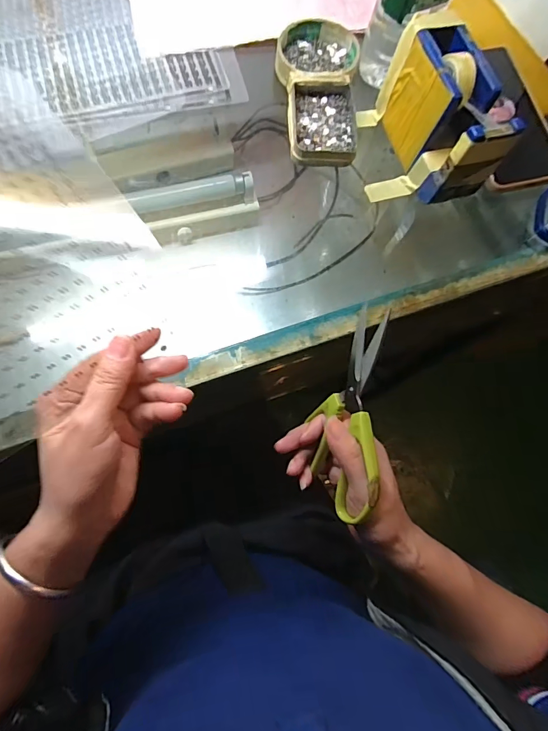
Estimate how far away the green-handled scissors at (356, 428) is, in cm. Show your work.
Edge pixels: (364, 306), (352, 525)
True size parallel to the image plane: about 17.1 cm
Size in pixels = sqrt((364 - 352)^2 + (525 - 306)^2) = 219 px
Focal length: about 400 px
Distance = focal length * true size / size in pixels = 400 * 17.1 / 219 = 31.2 cm
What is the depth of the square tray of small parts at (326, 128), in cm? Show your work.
Edge pixels: (318, 79), (318, 166)
True size parallel to the image plane: about 8.5 cm
Size in pixels = 166 - 79 = 87 px
Distance = focal length * true size / size in pixels = 400 * 8.5 / 87 = 39.1 cm
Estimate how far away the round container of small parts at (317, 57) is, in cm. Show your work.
Edge pixels: (275, 52), (360, 52)
True size parallel to the image plane: about 8.7 cm
Size in pixels = 360 - 275 = 85 px
Distance = focal length * true size / size in pixels = 400 * 8.7 / 85 = 40.9 cm
